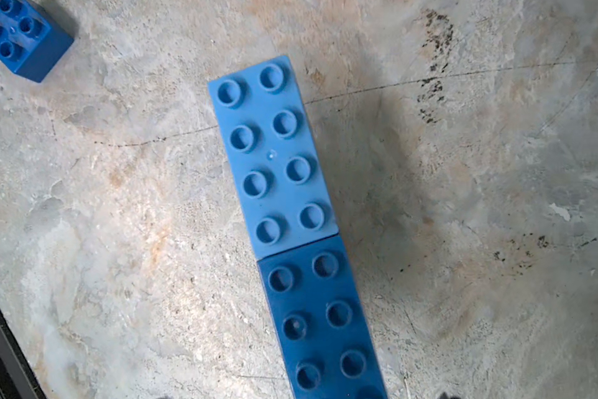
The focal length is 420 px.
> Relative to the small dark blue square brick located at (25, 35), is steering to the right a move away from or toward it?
away from
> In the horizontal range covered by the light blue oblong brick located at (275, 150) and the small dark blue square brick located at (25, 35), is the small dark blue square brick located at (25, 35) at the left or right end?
left
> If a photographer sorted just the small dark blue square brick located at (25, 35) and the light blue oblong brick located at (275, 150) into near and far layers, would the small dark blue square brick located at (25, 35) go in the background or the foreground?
the background
